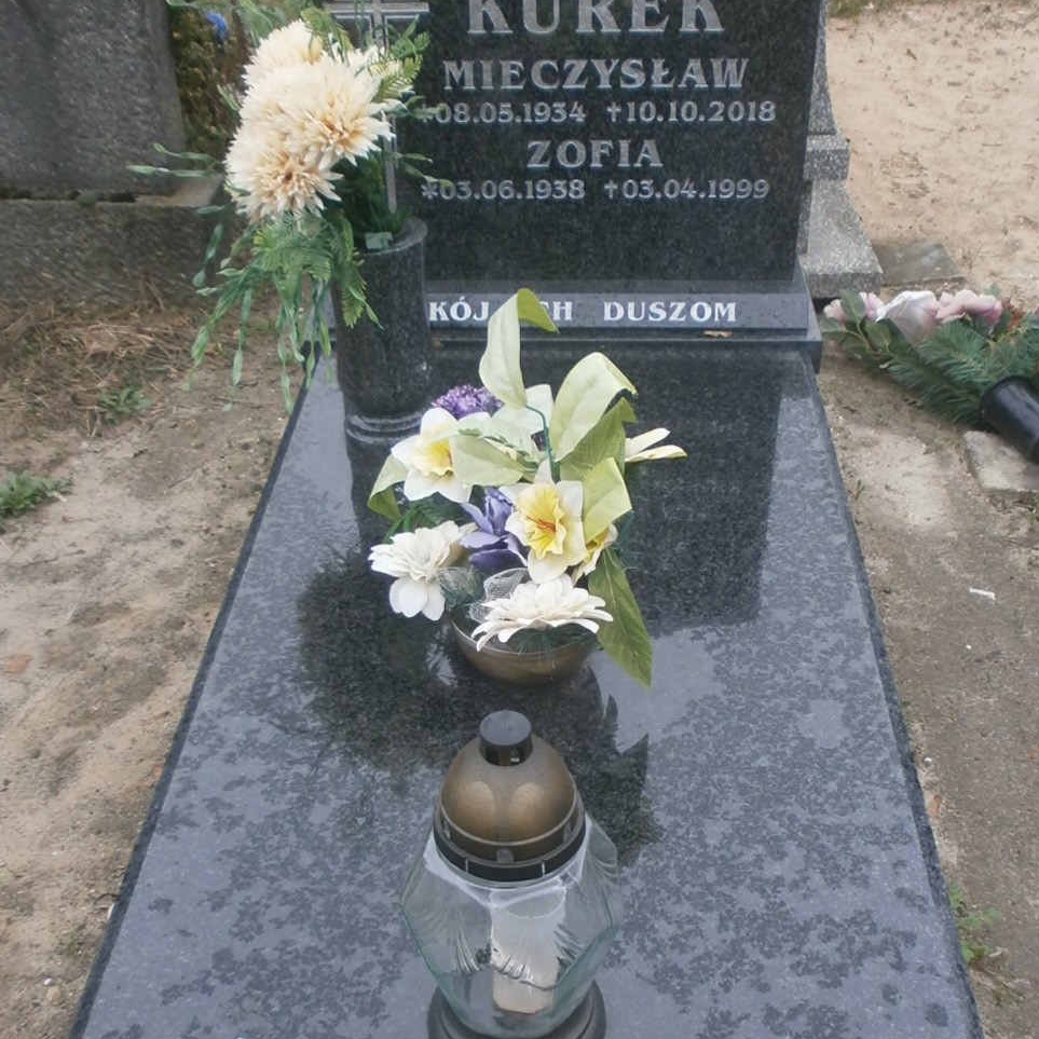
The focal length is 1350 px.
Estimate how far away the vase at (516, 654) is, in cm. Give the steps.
Edge pixels: (452, 631), (595, 644)
Real span ≈ 17.0 cm
Span in pixels = √((595 − 452)² + (644 − 631)²) = 144 px
Distance from the camera = focal length × real span ÷ span in pixels = 1350 × 17.0 ÷ 144 = 159.4 cm
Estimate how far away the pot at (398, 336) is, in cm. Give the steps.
Edge pixels: (377, 250), (386, 445)
Real span ≈ 28.7 cm
Span in pixels = √((386 − 377)² + (445 − 250)²) = 195 px
Distance from the camera = focal length × real span ÷ span in pixels = 1350 × 28.7 ÷ 195 = 198.7 cm
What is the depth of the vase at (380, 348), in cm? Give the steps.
Edge pixels: (381, 249), (387, 445)
Real span ≈ 28.9 cm
Span in pixels = √((387 − 381)² + (445 − 249)²) = 196 px
Distance from the camera = focal length × real span ÷ span in pixels = 1350 × 28.9 ÷ 196 = 199.1 cm
